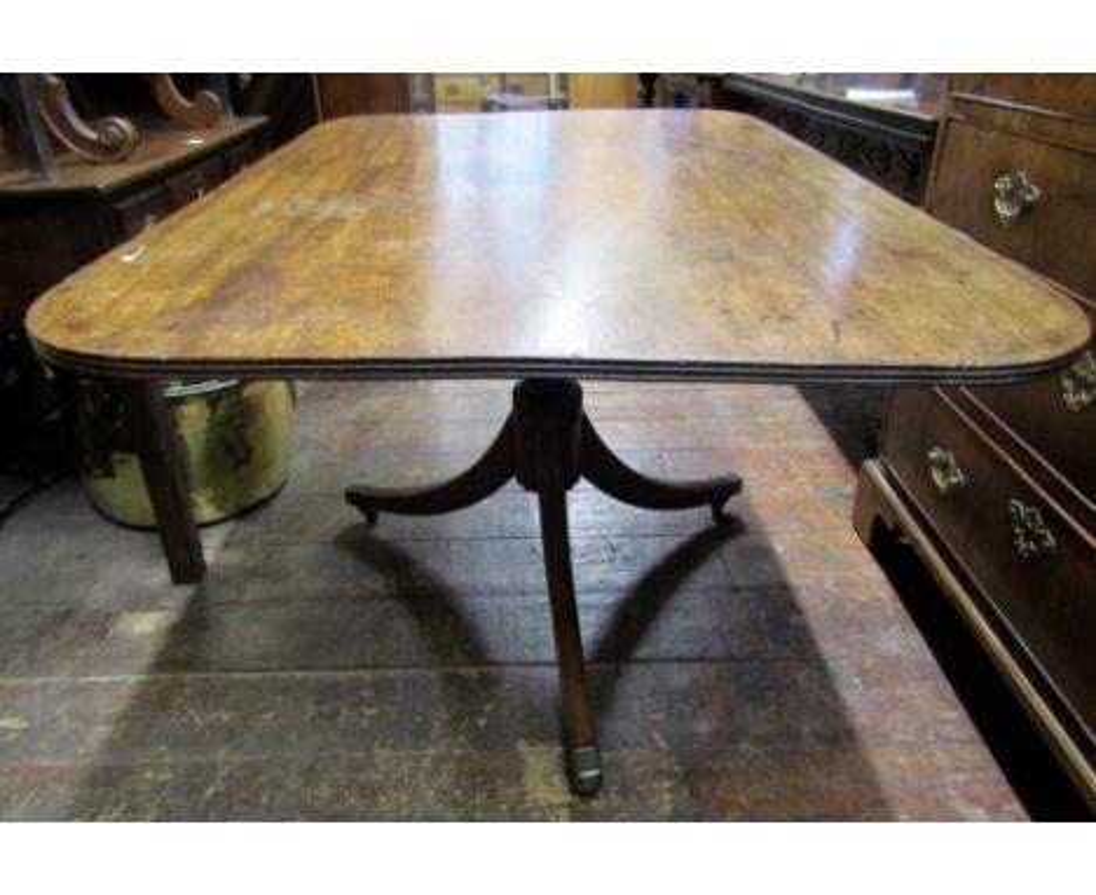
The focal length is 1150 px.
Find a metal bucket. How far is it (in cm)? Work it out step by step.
Pixel: (209, 448)
Edges: (85, 479), (291, 427)
Size in pixels = √((291 − 85)² + (479 − 427)²) = 212 px
Actual size ≈ 37.0 cm
Distance from the camera = focal length × actual size ÷ size in pixels = 1150 × 37.0 ÷ 212 = 200.7 cm
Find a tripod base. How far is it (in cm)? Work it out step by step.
Pixel: (549, 474)
Edges: (525, 380), (600, 783)
Size in pixels = √((600 − 525)² + (783 − 380)²) = 410 px
Actual size ≈ 58.5 cm
Distance from the camera = focal length × actual size ÷ size in pixels = 1150 × 58.5 ÷ 410 = 164.1 cm
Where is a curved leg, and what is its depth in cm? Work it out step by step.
Pixel: (443, 493)
Edges: (364, 511), (511, 462)
Size in pixels = √((511 − 364)² + (511 − 462)²) = 155 px
Actual size ≈ 25.5 cm
Distance from the camera = focal length × actual size ÷ size in pixels = 1150 × 25.5 ÷ 155 = 189.2 cm
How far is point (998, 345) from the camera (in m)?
1.07
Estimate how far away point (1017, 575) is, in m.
1.50
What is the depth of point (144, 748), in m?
1.58
